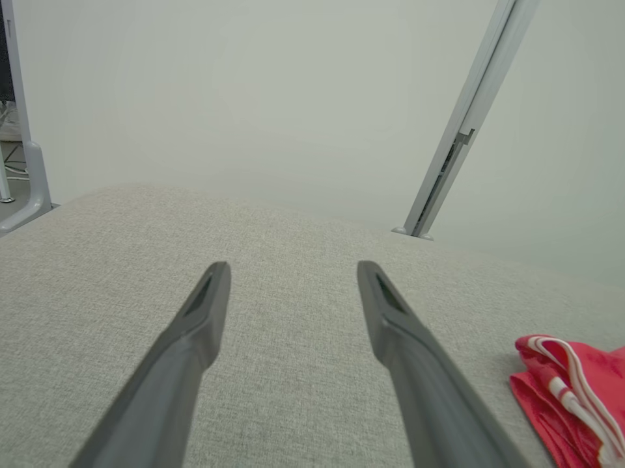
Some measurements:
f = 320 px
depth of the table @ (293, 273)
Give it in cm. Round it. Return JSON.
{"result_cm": 31}
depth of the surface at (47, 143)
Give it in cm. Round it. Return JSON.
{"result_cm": 81}
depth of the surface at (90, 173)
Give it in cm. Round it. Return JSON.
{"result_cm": 84}
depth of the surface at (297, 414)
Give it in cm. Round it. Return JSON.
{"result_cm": 19}
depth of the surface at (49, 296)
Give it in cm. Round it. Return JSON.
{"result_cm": 23}
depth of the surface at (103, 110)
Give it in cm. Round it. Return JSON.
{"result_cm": 77}
